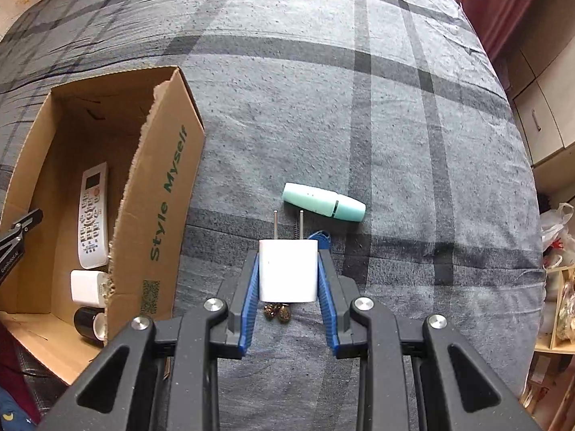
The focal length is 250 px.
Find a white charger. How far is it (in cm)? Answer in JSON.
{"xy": [287, 262], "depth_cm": 10.5}
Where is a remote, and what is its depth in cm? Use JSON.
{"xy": [92, 205], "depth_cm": 23.0}
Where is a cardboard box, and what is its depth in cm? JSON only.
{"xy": [137, 122], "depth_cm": 25.9}
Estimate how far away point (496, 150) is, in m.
0.298
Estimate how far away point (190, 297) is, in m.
0.225
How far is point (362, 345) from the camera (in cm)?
6.6
